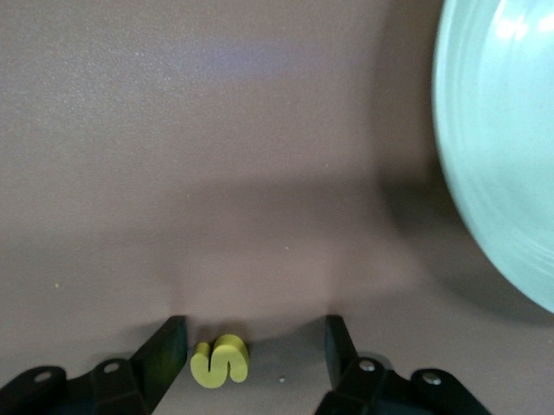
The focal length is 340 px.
Tell me the distance from the viewpoint to point column 138, row 92. Answer in mm. Approx. 130 mm
If I'm looking through this camera, how far away is point column 533, row 17, in mm? Approx. 122 mm
camera to point column 205, row 293 distance pls
Answer in mm. Approx. 147 mm
What is the depth value of point column 232, row 285, in mm? Approx. 146 mm
How far is point column 238, row 140 from me, looking through this camera, in mm? Approx. 134 mm
